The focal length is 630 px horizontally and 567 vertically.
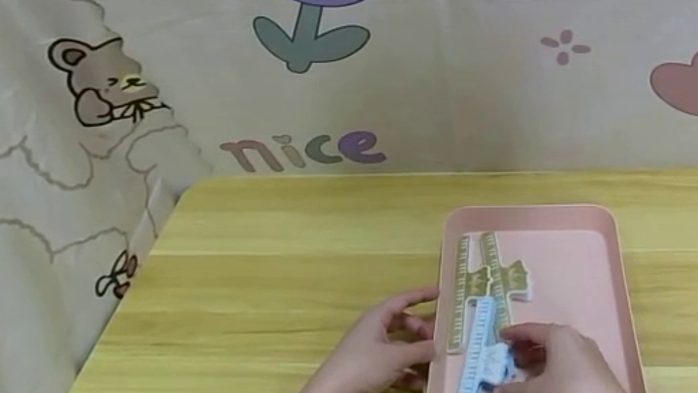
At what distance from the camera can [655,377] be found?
22.54 inches

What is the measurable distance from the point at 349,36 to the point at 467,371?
1.226ft

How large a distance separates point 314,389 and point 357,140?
0.338 m

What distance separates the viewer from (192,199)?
85.8 cm

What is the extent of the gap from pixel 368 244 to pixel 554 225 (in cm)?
21.2

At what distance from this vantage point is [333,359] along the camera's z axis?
56.0 cm

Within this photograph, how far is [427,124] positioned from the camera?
735mm

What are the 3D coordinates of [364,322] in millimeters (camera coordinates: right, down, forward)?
(16, 121, 593)

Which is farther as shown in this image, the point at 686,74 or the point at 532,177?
the point at 532,177

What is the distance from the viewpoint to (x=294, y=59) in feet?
2.215

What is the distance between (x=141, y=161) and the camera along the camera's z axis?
2.703 feet

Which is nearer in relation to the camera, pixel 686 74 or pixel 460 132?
pixel 686 74

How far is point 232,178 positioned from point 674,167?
0.564 meters

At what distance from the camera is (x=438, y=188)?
0.795 m

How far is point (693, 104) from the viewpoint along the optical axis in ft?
2.088

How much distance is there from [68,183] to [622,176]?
0.601 meters

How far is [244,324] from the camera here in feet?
2.350

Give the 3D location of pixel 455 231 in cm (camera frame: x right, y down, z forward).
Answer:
(11.8, 4.4, 71.5)

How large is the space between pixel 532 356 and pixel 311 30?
1.346ft

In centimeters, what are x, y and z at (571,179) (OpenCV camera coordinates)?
(27.3, -2.0, 75.9)
